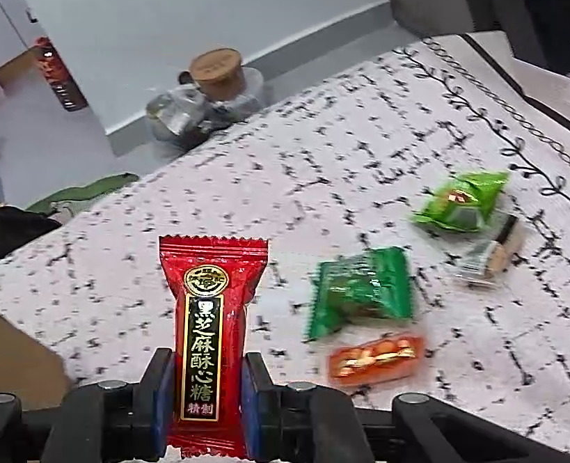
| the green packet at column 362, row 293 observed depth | 28cm |
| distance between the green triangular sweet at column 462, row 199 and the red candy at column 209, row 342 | 21cm |
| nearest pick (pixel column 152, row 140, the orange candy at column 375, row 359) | the orange candy at column 375, row 359 |
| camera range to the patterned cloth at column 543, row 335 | 25cm |
